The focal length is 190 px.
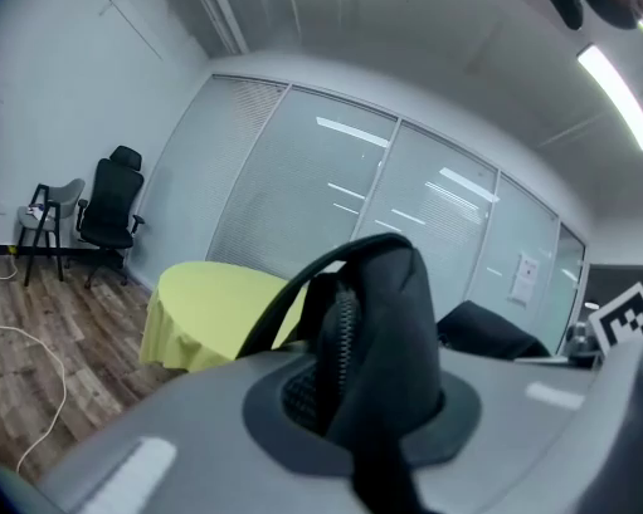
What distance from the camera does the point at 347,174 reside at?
1.446m

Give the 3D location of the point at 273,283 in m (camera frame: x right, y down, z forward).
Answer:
(-0.333, 0.185, 1.320)

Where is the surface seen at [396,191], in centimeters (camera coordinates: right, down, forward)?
(61.4, -53.7, 141.5)

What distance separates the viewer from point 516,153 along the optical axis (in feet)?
4.110

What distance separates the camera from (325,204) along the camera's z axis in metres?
1.468

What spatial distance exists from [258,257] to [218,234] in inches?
16.55

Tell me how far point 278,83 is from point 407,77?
1335 mm

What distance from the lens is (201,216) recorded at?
5.107ft

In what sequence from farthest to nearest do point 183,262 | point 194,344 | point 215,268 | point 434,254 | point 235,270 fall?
1. point 183,262
2. point 434,254
3. point 235,270
4. point 215,268
5. point 194,344

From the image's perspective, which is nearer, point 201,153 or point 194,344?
point 194,344

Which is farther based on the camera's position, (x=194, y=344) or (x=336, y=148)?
(x=336, y=148)

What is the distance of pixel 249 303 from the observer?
0.871 meters

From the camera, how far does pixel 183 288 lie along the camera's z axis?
0.716 m

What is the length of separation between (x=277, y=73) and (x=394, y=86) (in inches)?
48.05

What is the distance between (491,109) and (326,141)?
1.968 metres

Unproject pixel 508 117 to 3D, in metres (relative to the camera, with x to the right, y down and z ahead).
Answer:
(2.147, -1.620, 1.216)

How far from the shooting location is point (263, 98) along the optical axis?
58.61 inches

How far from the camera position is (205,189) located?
1.550m

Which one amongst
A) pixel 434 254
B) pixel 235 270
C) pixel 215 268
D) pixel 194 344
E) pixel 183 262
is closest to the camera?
pixel 194 344

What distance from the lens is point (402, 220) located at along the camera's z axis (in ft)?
4.661

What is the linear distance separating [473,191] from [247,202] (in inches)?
80.12

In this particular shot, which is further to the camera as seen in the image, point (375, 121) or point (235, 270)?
point (375, 121)

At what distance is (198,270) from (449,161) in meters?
2.099
